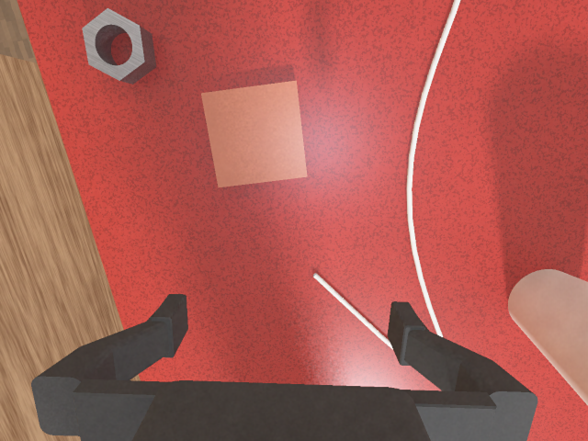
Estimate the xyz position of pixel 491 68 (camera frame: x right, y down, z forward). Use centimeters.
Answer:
(12.1, -9.3, 20.7)

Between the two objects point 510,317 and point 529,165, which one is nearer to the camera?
point 529,165

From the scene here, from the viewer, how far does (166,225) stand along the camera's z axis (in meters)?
0.235

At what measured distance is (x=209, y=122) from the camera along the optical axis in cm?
20.9

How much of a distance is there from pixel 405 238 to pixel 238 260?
0.388ft

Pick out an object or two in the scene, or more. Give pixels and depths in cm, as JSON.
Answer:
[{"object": "tile", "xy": [255, 133], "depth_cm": 21.1}, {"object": "nut", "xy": [104, 39], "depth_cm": 19.7}]

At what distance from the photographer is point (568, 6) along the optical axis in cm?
19.8

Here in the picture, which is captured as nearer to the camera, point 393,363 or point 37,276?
point 393,363

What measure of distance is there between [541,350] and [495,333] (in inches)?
1.65

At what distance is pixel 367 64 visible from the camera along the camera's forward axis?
0.207 metres

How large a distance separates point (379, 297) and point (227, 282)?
112 mm

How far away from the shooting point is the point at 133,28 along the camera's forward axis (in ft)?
0.615

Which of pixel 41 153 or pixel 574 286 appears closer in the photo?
pixel 574 286

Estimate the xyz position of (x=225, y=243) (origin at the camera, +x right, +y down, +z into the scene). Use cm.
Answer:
(-4.8, 1.6, 23.8)

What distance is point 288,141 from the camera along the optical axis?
21.2cm

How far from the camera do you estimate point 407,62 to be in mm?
206

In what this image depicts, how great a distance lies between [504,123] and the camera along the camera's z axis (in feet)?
0.706

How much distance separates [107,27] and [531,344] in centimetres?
35.6
